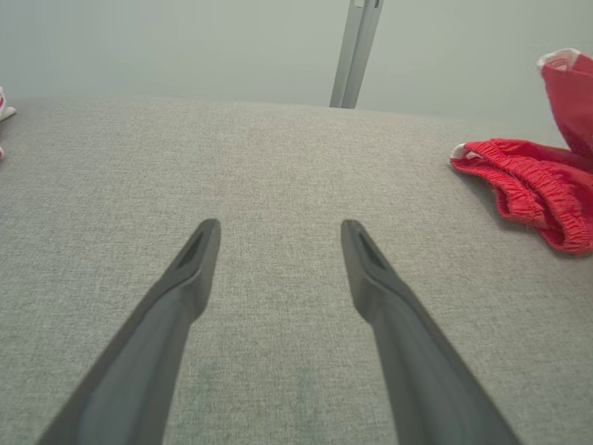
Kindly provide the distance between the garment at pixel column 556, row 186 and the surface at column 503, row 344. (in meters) 0.135 m
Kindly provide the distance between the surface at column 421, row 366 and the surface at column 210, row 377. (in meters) 0.117 m
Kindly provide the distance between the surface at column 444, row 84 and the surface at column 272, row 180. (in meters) 0.711 m
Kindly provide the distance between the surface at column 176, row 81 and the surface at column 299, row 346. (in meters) 0.686 m
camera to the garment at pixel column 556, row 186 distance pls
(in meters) 0.235 m
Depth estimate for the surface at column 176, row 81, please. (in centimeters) 65.6 cm
